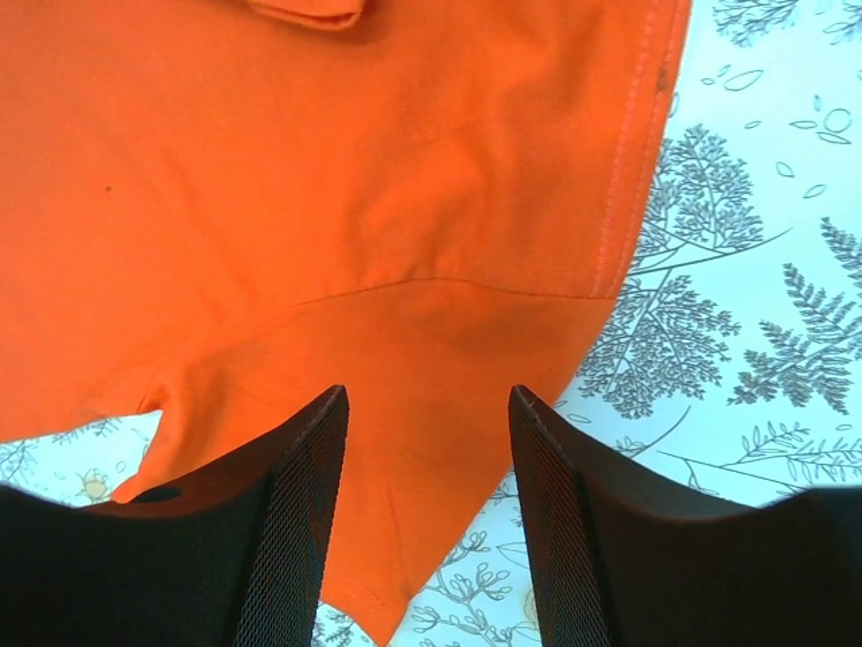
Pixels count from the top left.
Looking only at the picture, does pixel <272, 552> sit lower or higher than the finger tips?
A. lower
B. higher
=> A
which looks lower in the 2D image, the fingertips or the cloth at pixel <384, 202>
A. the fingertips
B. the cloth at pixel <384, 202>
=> A
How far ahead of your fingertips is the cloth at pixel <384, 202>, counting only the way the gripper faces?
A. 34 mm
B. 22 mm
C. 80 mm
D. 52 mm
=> C
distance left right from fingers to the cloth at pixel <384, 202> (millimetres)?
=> 16 mm left
